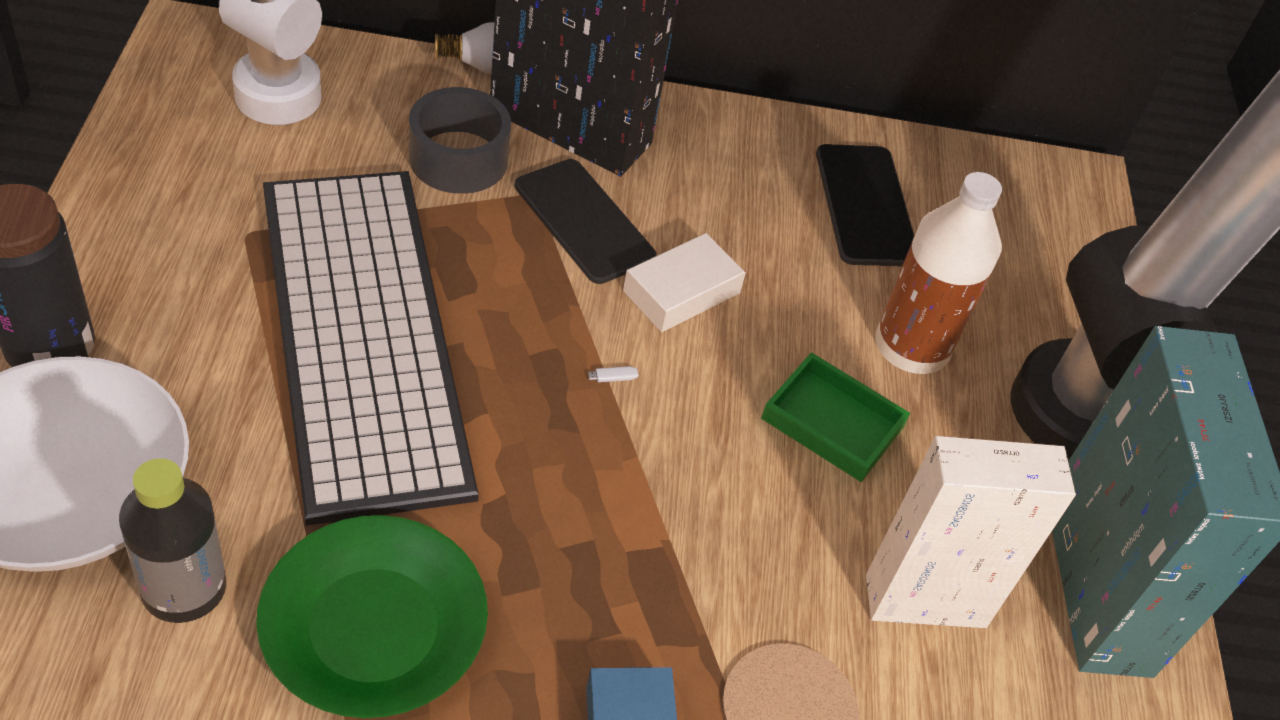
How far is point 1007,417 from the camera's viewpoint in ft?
3.93

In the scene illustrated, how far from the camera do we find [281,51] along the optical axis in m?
1.24

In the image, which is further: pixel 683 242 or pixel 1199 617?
pixel 683 242

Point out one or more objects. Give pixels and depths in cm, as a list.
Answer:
- plate (372, 616): 99.7 cm
- bowl (76, 456): 104.8 cm

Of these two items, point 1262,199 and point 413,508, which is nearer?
point 1262,199

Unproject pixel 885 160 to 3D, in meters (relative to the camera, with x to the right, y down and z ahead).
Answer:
(0.243, -0.197, 1.376)

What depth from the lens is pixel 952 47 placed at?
1.40 meters

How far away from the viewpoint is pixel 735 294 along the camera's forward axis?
1244mm

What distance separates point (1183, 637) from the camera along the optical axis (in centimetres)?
100.3

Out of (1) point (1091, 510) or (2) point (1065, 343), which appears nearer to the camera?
(1) point (1091, 510)

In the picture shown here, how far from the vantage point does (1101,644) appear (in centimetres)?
101.4

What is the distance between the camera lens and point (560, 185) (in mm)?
1294

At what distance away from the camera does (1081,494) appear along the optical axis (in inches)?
42.38

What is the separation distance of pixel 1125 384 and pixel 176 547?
2.214 ft

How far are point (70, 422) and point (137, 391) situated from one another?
0.187 feet

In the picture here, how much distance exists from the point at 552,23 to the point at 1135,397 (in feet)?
1.95

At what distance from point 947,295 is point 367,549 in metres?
0.50

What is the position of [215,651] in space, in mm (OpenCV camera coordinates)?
(-296, 203, 969)
